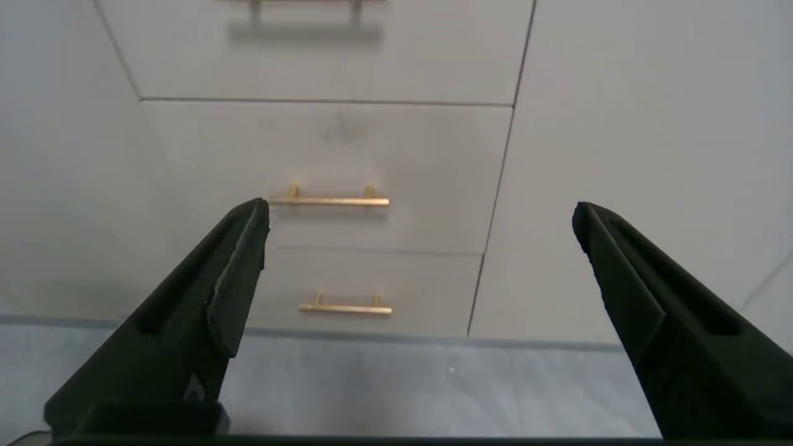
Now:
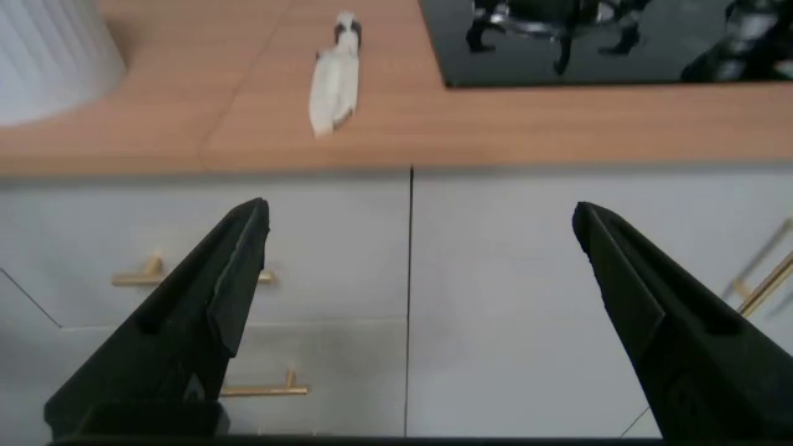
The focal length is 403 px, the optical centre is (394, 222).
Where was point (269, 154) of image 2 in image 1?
out of view
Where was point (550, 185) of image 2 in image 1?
out of view
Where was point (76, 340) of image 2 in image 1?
[143, 140]
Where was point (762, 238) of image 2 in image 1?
out of view
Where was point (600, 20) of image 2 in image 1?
out of view
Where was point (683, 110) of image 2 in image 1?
out of view
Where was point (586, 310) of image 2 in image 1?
[698, 159]
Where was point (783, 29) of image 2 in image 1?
out of view
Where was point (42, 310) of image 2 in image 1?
[118, 83]
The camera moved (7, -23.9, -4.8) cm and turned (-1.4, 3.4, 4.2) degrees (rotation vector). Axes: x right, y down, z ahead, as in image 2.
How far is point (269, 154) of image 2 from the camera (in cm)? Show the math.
In image 1: out of view, so can't triangulate
Depth by eye ≈ 30.5 cm
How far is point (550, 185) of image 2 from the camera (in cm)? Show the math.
In image 1: out of view, so can't triangulate
Depth by eye ≈ 37.0 cm
